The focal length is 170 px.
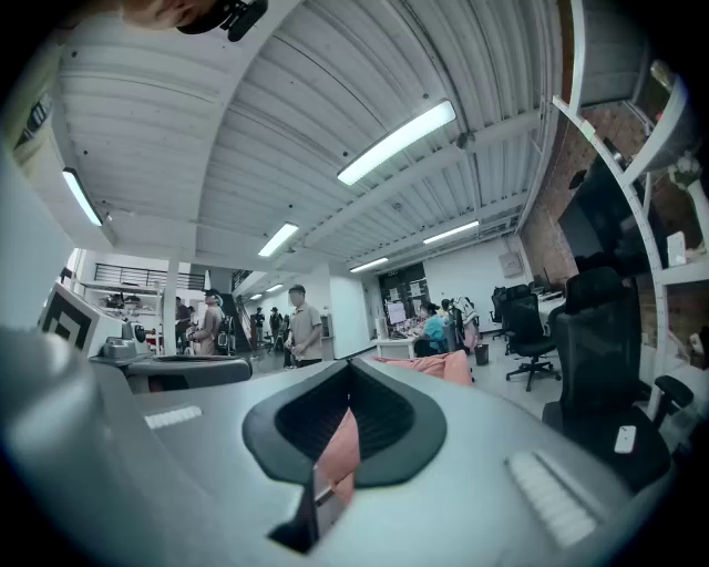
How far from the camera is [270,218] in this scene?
8.624ft

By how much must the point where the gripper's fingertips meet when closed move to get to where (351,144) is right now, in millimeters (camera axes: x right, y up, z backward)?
(18, 1494, -1447)

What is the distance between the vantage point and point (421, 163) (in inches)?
70.57

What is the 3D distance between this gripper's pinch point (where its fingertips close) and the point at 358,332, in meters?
5.156

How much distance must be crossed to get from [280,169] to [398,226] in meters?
2.587

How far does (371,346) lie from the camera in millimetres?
5255

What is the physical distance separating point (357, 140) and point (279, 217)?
1.771 meters

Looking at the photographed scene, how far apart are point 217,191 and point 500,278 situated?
249.74 inches

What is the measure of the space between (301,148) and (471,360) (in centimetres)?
409.7

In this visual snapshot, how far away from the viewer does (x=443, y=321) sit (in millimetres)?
2190

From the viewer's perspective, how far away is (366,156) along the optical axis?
1332mm

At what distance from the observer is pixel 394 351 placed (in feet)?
7.529

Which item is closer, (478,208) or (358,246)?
(478,208)

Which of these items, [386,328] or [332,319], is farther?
[332,319]

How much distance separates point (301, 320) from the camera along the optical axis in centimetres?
177.5

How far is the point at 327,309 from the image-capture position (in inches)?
181.93

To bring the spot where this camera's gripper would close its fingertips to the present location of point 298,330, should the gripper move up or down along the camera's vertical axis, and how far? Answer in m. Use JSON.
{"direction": "down", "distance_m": 0.541}

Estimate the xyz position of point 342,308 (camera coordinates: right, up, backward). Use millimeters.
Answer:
(-230, -915, -4799)

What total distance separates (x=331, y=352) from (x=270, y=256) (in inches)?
117.46

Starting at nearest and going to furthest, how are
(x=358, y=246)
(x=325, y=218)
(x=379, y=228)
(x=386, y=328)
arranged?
(x=386, y=328) → (x=325, y=218) → (x=379, y=228) → (x=358, y=246)

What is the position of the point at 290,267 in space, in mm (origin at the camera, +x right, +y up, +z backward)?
(-1766, 277, -4790)

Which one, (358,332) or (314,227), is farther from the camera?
(358,332)

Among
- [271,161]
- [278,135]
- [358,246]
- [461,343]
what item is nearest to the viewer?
[278,135]

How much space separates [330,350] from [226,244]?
3.575 meters

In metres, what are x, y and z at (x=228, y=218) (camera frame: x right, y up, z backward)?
(-2.030, 0.968, -2.361)

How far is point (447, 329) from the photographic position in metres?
2.030

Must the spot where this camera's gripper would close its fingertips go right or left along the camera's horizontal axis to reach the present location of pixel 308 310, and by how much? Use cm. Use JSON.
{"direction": "left", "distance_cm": 46.1}
